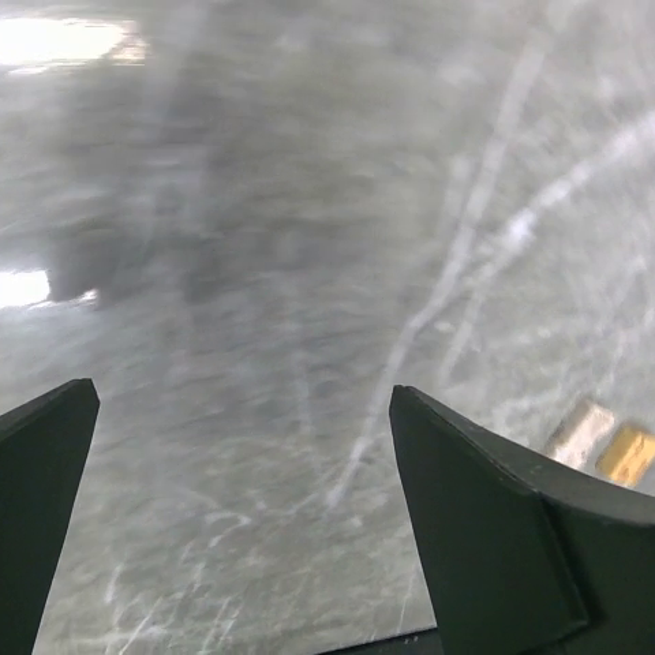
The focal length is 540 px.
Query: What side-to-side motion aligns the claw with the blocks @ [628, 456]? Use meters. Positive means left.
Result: -0.218
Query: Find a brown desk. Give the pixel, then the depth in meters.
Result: No brown desk visible.
